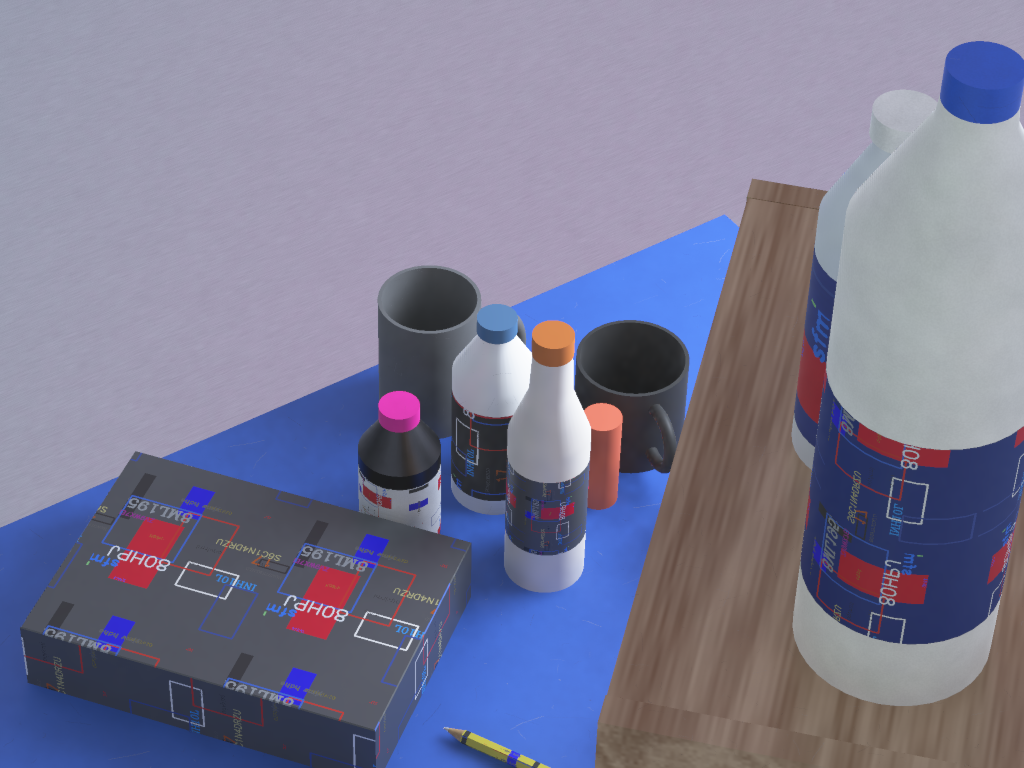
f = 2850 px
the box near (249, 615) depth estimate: 2.0 metres
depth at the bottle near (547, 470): 2.0 metres
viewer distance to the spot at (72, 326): 3.3 metres
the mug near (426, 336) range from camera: 2.2 metres
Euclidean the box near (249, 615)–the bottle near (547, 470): 0.2 metres
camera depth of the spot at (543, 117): 3.6 metres
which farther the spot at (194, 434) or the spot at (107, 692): the spot at (194, 434)
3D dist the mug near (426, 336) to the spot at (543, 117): 1.5 metres
